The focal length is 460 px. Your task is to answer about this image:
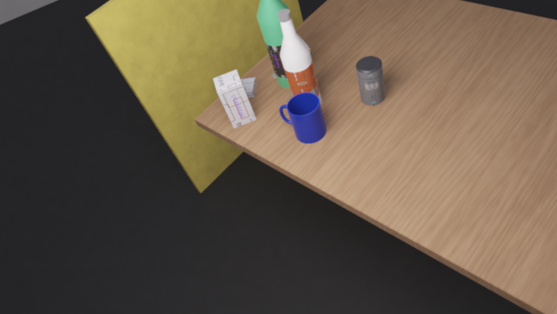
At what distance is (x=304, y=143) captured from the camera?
1216 mm

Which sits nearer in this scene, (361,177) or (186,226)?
(361,177)

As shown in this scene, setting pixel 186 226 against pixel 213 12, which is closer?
pixel 213 12

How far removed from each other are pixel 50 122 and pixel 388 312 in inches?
85.42

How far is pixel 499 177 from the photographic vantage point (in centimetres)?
100.6

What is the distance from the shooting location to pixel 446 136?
3.660 ft

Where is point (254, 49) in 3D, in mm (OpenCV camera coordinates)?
(-101, -449, 1925)

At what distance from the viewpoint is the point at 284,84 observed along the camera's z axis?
1.371 meters

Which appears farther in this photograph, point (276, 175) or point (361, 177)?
point (276, 175)

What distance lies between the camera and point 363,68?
3.821ft

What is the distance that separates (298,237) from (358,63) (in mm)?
812

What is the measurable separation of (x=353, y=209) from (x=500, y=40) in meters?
0.671

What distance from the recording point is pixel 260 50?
6.406 ft

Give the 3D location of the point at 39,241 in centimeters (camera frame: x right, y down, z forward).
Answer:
(-108.2, 38.1, 209.1)

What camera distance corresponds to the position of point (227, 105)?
1.258 metres

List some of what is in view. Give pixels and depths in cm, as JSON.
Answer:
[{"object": "bottle", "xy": [296, 58], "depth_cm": 114.7}, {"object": "box", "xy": [234, 98], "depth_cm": 124.9}, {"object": "mug", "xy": [306, 124], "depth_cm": 115.6}, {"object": "can", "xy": [371, 80], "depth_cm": 117.3}]

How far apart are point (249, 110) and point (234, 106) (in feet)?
0.148

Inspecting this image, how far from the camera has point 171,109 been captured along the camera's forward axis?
5.683 ft
